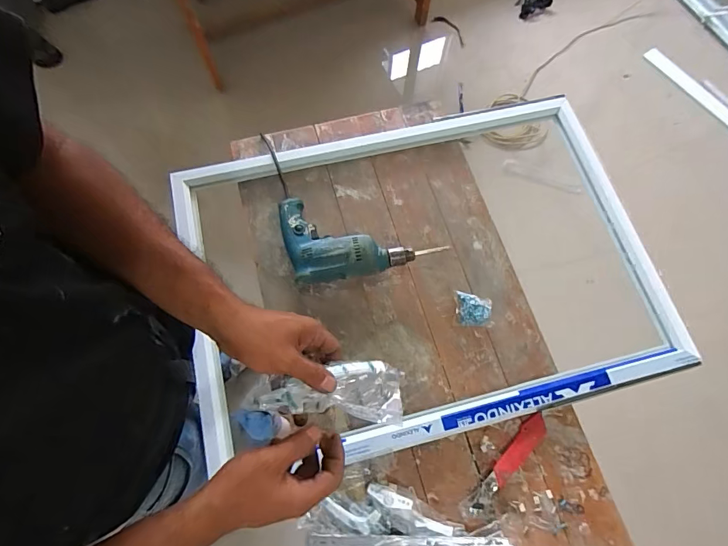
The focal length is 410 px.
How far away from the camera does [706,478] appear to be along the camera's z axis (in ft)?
5.407

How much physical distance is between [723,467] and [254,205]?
2.061m

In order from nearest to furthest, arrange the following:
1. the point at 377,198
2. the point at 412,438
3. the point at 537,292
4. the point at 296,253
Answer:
the point at 412,438, the point at 296,253, the point at 377,198, the point at 537,292

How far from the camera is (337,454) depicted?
0.429m

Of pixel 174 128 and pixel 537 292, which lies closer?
pixel 537 292

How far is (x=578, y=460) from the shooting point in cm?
66.8

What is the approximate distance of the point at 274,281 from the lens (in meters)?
0.753

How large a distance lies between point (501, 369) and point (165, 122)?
7.096 feet

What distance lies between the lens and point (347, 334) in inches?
28.92

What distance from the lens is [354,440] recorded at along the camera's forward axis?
0.644 metres

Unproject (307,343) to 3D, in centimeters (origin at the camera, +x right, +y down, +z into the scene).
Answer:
(-6.0, 7.4, 43.1)

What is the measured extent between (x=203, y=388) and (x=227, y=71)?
6.225ft

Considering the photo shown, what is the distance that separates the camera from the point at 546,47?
174.3 centimetres

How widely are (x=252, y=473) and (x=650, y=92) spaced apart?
2.116m

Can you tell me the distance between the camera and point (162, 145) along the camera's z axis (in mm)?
2179

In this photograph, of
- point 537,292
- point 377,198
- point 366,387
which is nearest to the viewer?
point 366,387

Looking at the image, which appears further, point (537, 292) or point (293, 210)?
point (537, 292)

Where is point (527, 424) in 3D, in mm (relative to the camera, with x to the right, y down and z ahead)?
(271, 251, 680)

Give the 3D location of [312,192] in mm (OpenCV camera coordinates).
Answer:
(-103, -161, 820)

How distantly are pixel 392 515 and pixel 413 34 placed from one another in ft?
6.225

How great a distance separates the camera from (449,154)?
0.835 metres

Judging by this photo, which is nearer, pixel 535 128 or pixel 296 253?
pixel 296 253

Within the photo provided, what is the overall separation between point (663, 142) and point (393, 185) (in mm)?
1510
